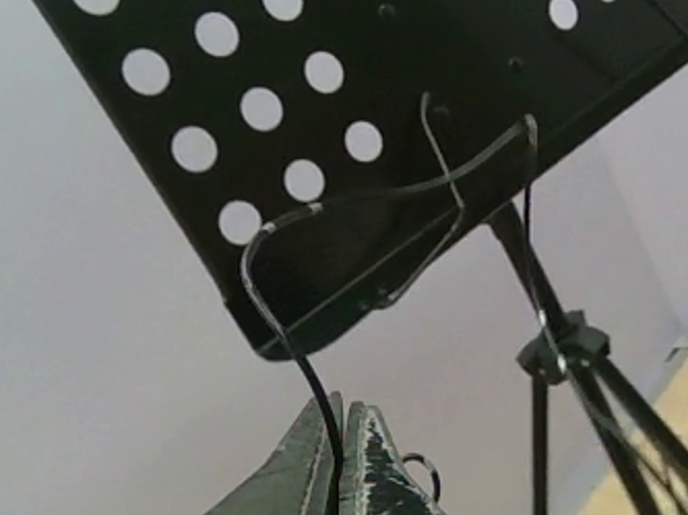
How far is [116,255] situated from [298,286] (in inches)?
9.90

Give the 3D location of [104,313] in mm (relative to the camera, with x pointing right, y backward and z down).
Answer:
(-180, -616, 43)

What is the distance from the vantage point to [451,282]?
814mm

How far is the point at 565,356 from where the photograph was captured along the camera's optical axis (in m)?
0.540

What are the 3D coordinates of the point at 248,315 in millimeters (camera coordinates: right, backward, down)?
(-48, -414, 30)

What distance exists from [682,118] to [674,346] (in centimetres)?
31.2

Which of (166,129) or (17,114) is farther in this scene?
(17,114)

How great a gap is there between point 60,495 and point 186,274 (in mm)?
190

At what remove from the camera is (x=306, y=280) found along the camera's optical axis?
42.6 centimetres

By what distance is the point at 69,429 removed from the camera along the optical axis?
595 millimetres

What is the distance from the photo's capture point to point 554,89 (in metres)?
0.500

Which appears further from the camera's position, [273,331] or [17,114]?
[17,114]

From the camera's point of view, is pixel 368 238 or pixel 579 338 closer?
pixel 368 238

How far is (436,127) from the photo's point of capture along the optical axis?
0.465 meters

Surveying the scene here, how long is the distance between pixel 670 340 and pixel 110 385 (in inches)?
28.72

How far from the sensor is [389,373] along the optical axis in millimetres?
760

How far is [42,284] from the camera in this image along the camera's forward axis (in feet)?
1.947
